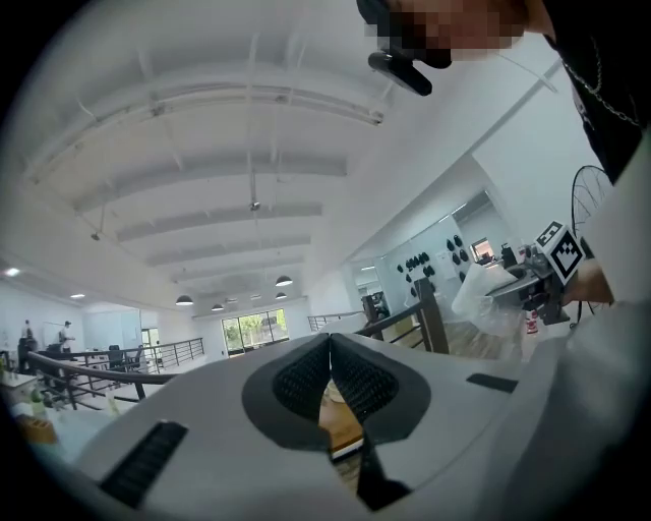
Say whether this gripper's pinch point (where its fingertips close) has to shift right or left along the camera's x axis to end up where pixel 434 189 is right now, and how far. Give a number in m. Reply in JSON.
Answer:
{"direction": "right", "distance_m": 1.323}

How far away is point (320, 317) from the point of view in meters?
6.335

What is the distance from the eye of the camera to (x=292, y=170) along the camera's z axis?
2.429m

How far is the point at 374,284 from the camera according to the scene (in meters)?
5.976

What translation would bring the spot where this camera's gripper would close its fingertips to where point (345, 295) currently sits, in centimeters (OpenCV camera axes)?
(49.0, 95.4, 407.1)

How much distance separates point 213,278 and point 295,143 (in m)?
6.181

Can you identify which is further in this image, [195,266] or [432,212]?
[195,266]

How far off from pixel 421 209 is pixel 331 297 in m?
3.875

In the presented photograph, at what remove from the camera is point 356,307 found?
157.55 inches

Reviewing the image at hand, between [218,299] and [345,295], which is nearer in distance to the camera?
[345,295]

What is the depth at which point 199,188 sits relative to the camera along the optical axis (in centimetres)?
225.2

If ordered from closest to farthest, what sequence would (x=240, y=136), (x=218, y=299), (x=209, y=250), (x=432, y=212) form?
(x=240, y=136)
(x=432, y=212)
(x=209, y=250)
(x=218, y=299)

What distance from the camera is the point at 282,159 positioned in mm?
2307

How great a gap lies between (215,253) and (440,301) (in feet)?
21.474

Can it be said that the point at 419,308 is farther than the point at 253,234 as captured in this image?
No

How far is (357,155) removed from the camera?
2.419m

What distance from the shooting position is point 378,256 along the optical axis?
4927 millimetres

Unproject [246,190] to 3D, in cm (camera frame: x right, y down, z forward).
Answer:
(-163.9, -139.6, 277.2)

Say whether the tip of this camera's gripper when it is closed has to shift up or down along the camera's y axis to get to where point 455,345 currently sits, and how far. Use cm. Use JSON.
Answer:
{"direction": "down", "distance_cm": 141.8}

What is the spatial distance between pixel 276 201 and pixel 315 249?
2242 millimetres

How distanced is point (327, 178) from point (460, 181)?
2.435 m

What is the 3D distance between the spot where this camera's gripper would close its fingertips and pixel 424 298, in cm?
205.5

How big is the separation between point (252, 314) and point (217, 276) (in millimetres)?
3050

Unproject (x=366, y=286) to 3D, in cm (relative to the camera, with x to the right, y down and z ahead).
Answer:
(155.0, 107.1, 590.6)

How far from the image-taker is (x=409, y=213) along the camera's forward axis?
2110 mm

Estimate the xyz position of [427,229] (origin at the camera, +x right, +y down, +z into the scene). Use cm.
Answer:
(247.7, -73.9, 337.7)

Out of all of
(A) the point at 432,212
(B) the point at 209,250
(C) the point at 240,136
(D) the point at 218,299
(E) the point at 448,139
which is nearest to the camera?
(E) the point at 448,139
